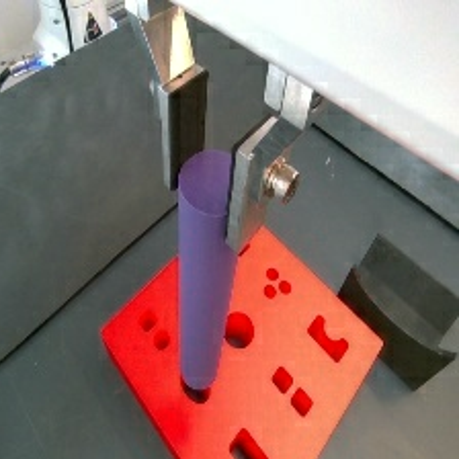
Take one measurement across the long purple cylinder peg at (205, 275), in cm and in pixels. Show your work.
Real span ≈ 3.0 cm
Edges: (179, 275), (232, 275)
Span in pixels = 232 - 179 = 53 px
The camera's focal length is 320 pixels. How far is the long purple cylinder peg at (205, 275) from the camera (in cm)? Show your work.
Depth = focal length * real span / span in pixels = 320 * 3.0 / 53 = 18.1 cm
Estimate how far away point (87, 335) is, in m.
0.418
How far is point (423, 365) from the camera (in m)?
0.358
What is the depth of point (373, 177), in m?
0.547
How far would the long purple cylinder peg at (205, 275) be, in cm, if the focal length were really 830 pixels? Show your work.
Depth = focal length * real span / span in pixels = 830 * 3.0 / 53 = 47.0 cm
